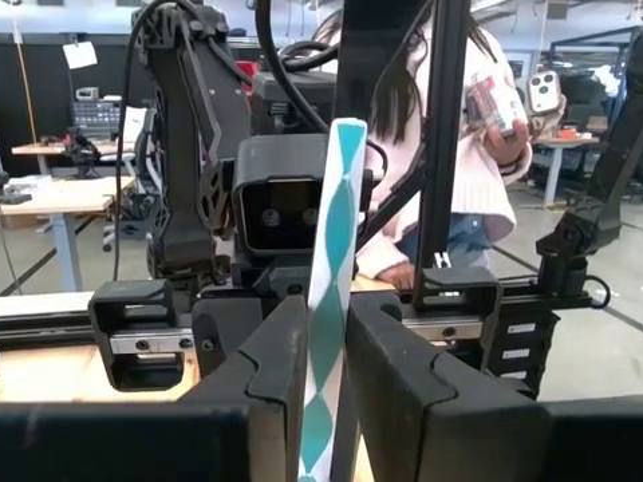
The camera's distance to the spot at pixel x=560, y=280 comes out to 702 mm.
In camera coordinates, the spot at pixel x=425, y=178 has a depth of 601 mm.
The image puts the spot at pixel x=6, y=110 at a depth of 3823 mm.
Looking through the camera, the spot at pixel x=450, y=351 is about 215 mm away.
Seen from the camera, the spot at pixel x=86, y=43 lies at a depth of 4000 mm.
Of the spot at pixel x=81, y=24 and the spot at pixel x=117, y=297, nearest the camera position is the spot at pixel x=117, y=297.
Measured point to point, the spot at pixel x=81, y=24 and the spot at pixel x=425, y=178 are 4632 mm apart.
